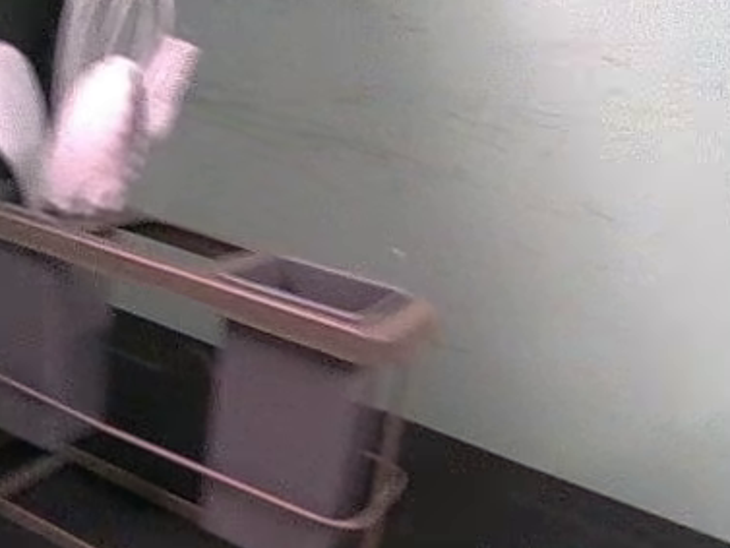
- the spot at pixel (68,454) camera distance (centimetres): 43
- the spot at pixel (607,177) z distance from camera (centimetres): 77
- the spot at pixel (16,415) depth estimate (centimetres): 37
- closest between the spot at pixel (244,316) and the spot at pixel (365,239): spot at pixel (244,316)
